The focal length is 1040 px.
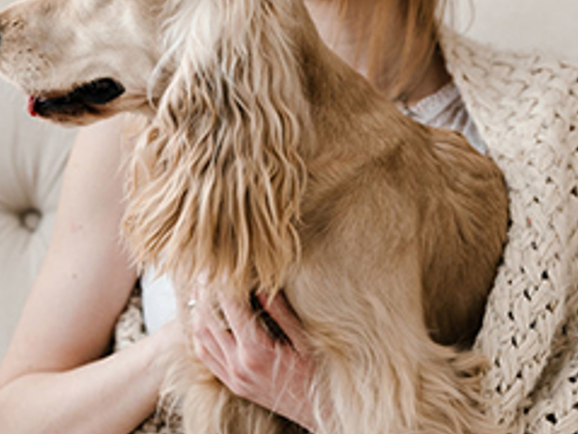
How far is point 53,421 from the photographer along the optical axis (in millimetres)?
1232

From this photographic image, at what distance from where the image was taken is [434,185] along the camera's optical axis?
105 centimetres

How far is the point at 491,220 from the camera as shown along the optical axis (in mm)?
1127

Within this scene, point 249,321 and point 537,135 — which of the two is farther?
point 537,135

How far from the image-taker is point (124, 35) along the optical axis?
92cm

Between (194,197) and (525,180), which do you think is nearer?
(194,197)

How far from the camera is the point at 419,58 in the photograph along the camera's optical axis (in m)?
1.35

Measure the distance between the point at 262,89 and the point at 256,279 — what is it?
17cm

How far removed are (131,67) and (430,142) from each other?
34 cm

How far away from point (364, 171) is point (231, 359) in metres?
0.24

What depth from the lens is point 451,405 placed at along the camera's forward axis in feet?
3.27

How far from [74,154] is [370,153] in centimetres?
48

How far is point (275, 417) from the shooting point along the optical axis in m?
1.14

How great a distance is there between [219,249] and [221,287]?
6cm

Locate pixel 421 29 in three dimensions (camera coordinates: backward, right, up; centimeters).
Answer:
(-134, 17, 24)

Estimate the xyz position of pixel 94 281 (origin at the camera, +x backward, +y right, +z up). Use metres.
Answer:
(-1.28, -0.24, -0.08)

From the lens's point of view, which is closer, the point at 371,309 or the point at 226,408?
the point at 371,309

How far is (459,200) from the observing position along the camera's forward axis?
3.57ft

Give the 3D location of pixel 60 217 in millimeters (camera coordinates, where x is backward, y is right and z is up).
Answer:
(-1297, -286, -1)

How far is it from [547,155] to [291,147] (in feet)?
1.30

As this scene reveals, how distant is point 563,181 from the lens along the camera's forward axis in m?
1.16
